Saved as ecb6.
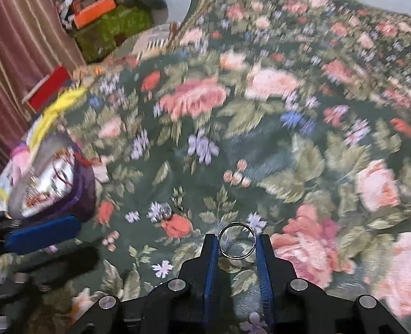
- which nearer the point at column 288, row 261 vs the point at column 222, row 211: point at column 288, row 261
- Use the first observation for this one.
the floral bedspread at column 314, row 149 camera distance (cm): 14.3
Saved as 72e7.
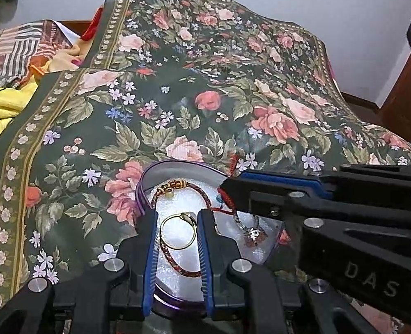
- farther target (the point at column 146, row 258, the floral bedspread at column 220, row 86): floral bedspread at column 220, row 86
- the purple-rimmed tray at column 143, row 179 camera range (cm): 15.9
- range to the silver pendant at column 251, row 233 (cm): 15.9
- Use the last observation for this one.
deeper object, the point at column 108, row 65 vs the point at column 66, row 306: point at column 108, row 65
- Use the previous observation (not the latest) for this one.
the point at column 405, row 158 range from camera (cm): 11.8
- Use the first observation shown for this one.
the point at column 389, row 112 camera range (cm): 14.5
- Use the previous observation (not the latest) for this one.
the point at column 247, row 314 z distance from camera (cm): 10.9
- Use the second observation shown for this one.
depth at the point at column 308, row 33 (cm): 77.3
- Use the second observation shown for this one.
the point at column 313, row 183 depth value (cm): 12.4
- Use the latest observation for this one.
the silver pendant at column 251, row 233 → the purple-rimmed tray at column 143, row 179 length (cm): 7.8
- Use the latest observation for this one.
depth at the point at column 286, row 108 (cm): 30.5
